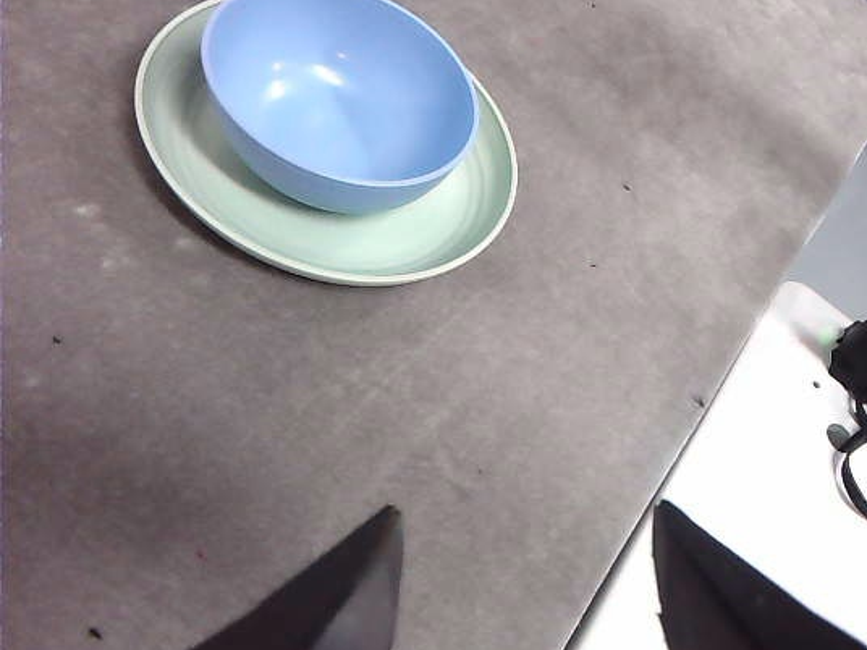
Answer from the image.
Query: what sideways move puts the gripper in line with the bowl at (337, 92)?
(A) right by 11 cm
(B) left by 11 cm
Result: (B)
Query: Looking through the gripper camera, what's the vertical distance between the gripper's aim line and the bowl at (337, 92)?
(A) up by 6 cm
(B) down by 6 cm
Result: (A)
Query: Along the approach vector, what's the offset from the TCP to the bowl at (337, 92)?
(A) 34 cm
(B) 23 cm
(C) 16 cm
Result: (A)
